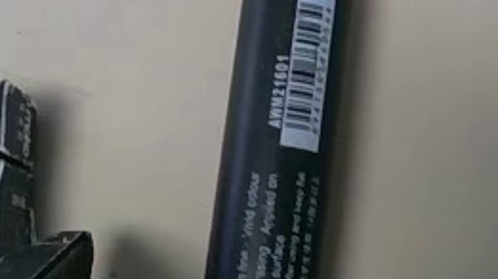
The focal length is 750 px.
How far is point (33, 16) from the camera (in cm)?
13.8
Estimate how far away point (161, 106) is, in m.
0.13
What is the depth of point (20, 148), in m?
0.13
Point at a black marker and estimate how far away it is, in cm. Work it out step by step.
Position in the image: (271, 237)
Edges: (210, 237), (320, 250)
Size in pixels = √((320 − 210)² + (250 − 237)²) = 111 px
Real size ≈ 1.7 cm
Distance = focal length × real size / size in pixels = 750 × 1.7 / 111 = 11.5 cm
